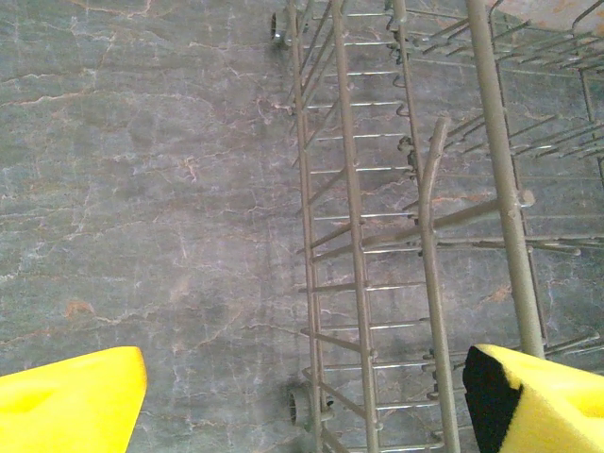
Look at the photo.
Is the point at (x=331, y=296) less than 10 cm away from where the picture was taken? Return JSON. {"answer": false}
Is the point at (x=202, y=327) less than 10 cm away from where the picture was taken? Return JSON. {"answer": false}
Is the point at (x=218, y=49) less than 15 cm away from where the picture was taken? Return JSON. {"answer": false}
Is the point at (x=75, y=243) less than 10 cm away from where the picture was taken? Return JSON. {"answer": false}
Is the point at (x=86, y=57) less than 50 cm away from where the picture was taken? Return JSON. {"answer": true}
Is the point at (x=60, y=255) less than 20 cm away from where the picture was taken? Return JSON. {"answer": false}
